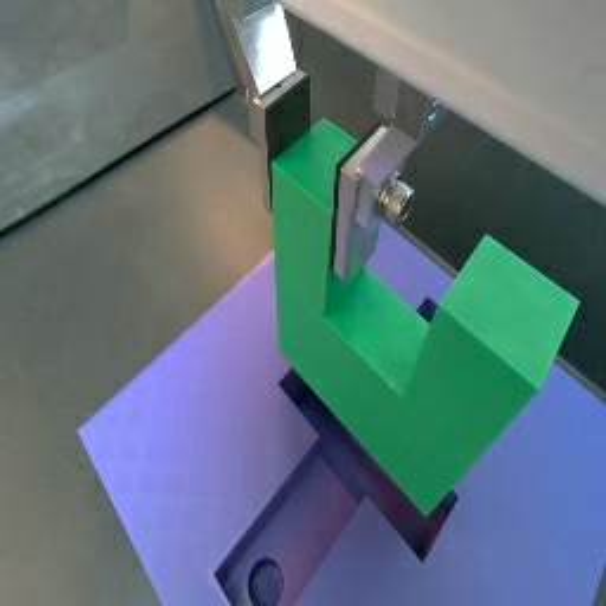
the spot at pixel (221,533) depth ... 0.184 m
camera range to the spot at pixel (460,455) ... 0.134 m
distance the spot at pixel (72,394) to the spot at pixel (460,455) ... 0.270 m
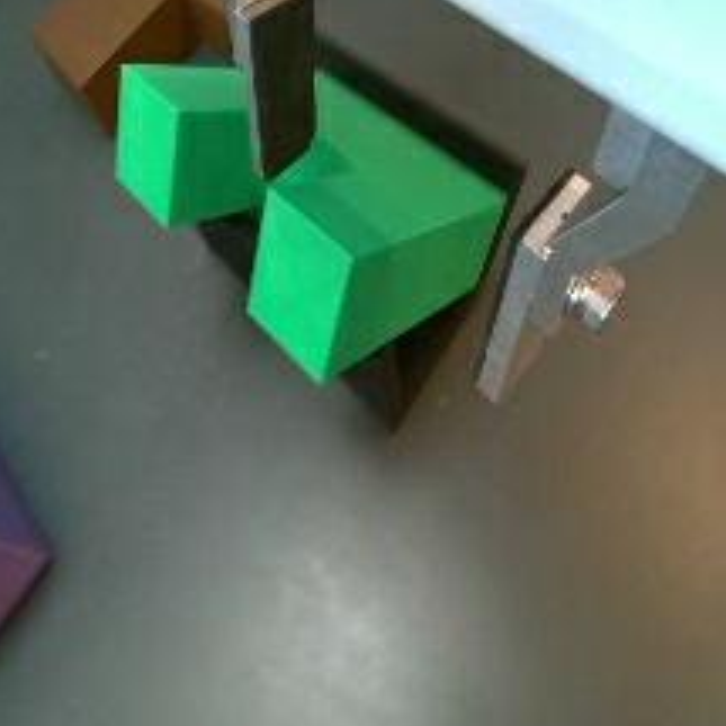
the spot at pixel (383,157) depth ... 0.189 m
camera range to the spot at pixel (163,518) ... 0.215 m
distance the spot at pixel (278,160) to the spot at pixel (538,717) ... 0.157 m
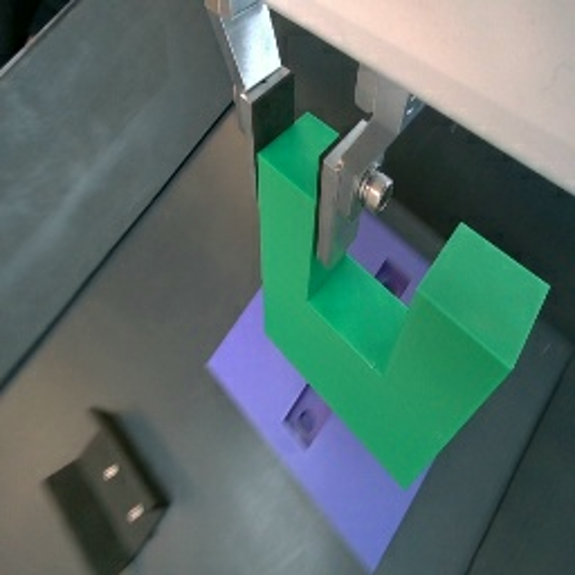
the spot at pixel (59,48) depth ... 0.468 m
camera range to the spot at pixel (104,41) ... 0.489 m
distance the spot at pixel (535,153) to the spot at pixel (30,470) ... 0.566 m
